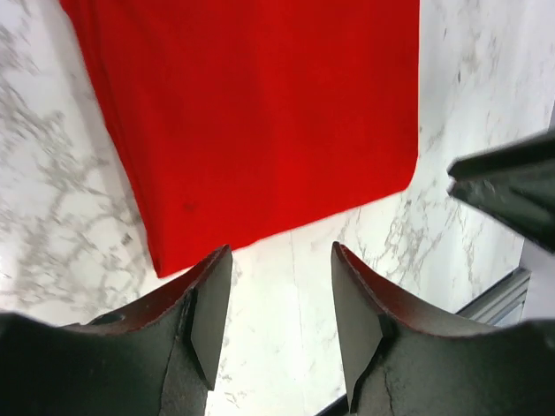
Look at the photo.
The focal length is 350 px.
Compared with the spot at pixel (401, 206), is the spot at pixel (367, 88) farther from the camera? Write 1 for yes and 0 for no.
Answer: 0
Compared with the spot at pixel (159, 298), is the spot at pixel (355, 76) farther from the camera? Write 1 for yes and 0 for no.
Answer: 1
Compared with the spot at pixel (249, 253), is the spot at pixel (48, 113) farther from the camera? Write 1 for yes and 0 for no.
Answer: 0
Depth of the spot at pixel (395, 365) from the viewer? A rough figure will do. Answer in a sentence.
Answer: That's 7cm.
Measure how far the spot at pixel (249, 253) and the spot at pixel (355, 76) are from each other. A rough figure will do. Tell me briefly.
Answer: Roughly 16cm.
